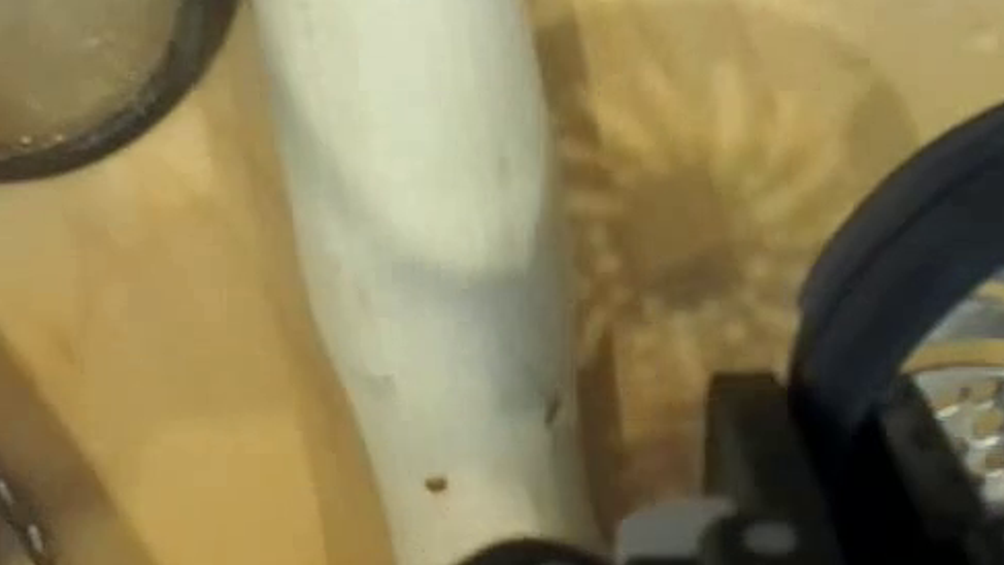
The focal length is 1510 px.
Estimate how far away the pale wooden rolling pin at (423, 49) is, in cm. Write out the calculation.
Actual size ≈ 3.5 cm
Opposite edges: (268, 80), (531, 29)
Apparent size = √((531 − 268)² + (80 − 29)²) = 268 px
Distance from the camera = focal length × actual size ÷ apparent size = 1510 × 3.5 ÷ 268 = 19.7 cm
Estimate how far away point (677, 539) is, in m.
0.138
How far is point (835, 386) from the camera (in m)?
0.155
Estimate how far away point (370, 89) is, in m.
0.194
